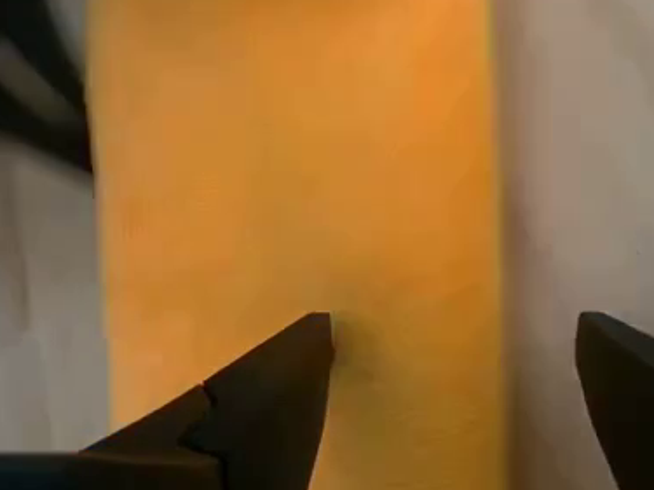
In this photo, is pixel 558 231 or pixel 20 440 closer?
pixel 558 231

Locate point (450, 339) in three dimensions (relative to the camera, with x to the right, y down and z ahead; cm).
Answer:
(2.8, 2.1, 12.7)

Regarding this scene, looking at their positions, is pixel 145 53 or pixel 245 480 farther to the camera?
pixel 145 53

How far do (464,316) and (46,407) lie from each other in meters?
0.149

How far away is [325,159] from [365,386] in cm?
5.4

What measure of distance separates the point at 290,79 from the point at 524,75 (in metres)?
0.057

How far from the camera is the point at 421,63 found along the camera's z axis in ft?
0.429

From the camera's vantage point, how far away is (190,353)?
148 millimetres

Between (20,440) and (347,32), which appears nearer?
(347,32)

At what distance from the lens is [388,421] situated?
130 mm

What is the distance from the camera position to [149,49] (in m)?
0.150

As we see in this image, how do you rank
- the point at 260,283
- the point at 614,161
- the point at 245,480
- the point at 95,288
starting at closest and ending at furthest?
the point at 245,480 < the point at 614,161 < the point at 260,283 < the point at 95,288

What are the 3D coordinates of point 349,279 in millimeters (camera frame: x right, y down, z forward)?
(6, 8, 134)

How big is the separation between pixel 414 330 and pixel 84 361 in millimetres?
119

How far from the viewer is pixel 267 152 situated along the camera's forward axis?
141 millimetres

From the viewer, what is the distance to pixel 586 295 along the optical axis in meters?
0.117

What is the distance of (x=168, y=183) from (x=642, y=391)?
0.117 m

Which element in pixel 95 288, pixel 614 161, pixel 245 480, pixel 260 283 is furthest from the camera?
pixel 95 288

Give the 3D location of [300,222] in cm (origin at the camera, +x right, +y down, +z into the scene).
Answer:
(-0.6, -0.5, 13.8)

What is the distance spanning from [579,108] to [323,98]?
0.061 m

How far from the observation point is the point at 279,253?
0.140 metres

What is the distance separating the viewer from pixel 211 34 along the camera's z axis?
14.5 cm

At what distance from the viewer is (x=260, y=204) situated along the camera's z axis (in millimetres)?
141
